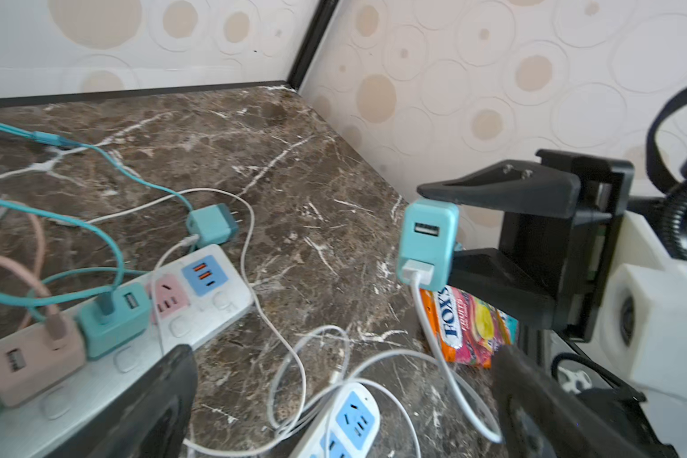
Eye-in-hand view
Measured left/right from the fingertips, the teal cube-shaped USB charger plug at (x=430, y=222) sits 4.4 centimetres right.
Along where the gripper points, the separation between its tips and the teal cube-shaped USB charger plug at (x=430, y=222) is 6.4 centimetres.
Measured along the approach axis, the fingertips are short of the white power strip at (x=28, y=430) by 4.7 centimetres.
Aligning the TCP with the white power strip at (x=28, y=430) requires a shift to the left.
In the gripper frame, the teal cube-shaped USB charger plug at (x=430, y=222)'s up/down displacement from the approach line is 0.8 centimetres up.
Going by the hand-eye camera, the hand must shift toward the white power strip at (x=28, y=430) down.
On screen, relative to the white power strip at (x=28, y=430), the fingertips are higher.
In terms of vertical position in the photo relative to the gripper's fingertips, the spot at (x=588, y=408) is further down.
